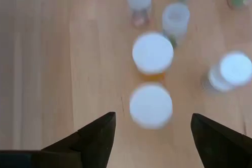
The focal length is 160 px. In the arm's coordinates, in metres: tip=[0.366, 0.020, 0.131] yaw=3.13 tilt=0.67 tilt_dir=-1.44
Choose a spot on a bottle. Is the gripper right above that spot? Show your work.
Bottle: pixel (151, 105)
Where the gripper would land: (157, 133)
Offset right in the image ≈ -0.003 m
Offset up in the image ≈ 0.026 m
Image right, in the arm's axes = (cos(yaw), sin(yaw)) = (cos(3.13), sin(3.13)) = (-1.000, 0.012)
Image up, in the arm's axes = (-sin(yaw), cos(yaw)) = (-0.012, -1.000)
Move = offset right * image right + offset up * image up = -0.003 * (-1.000, 0.012) + 0.026 * (-0.012, -1.000) = (0.003, -0.026) m
Goal = tip + move = (0.366, 0.020) + (0.003, -0.026) = (0.369, -0.006) m
Length of the move = sqrt(0.003^2 + (-0.026)^2) = 0.026 m
Lined up (within 0.02 m)? 0.026 >= 0.02, so no
